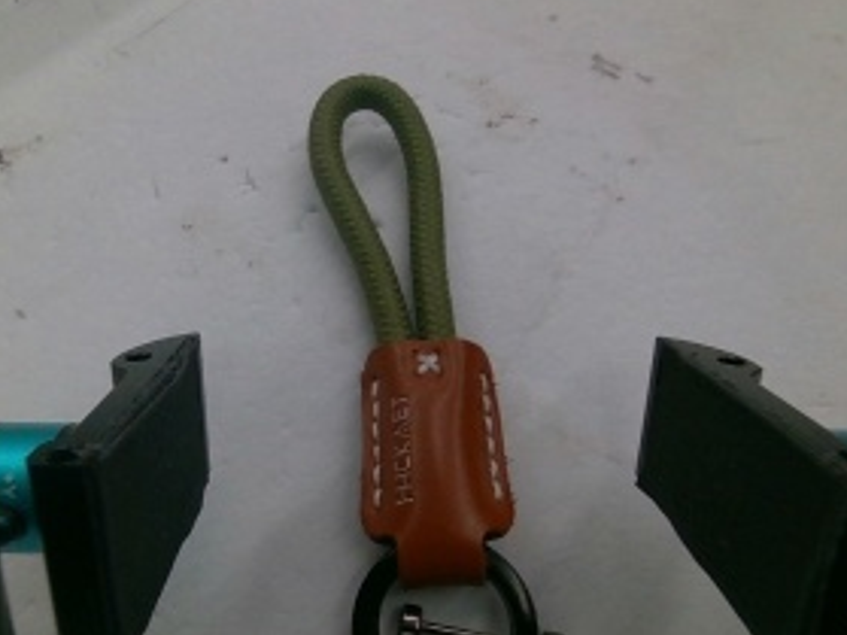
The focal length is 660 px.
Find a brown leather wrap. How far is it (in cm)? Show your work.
Position in the image: (435, 472)
Edges: (437, 341), (437, 584)
Apparent size = 584 - 341 = 243 px
Physical size ≈ 3.9 cm
Depth = focal length × physical size / apparent size = 660 × 3.9 / 243 = 10.6 cm
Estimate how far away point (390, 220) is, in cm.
14.2
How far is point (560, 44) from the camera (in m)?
0.166
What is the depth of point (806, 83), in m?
0.158
